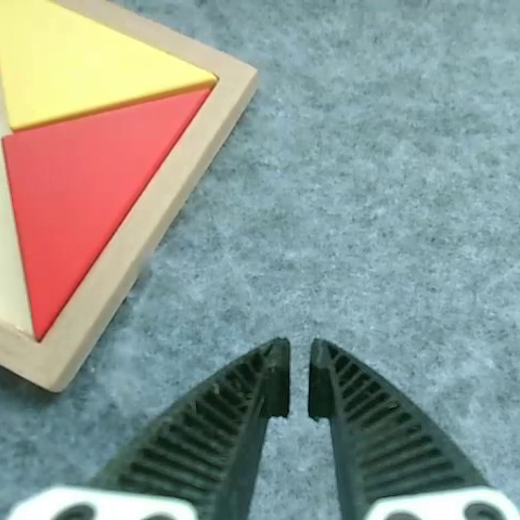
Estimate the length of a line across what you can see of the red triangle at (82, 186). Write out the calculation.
Physical span ≈ 4.7 cm
Opposite edges: (8, 135), (124, 215)
Span in the image = √((124 − 8)² + (215 − 135)²) = 141 px
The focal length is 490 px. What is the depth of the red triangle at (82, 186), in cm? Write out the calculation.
Depth = focal length × physical span ÷ span in the image = 490 × 4.7 ÷ 141 = 16.3 cm
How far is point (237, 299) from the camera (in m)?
0.154
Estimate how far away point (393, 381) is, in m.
0.150
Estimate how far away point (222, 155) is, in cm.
16.9
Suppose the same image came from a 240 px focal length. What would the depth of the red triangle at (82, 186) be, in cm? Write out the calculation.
Depth = focal length × physical span ÷ span in the image = 240 × 4.7 ÷ 141 = 8.0 cm
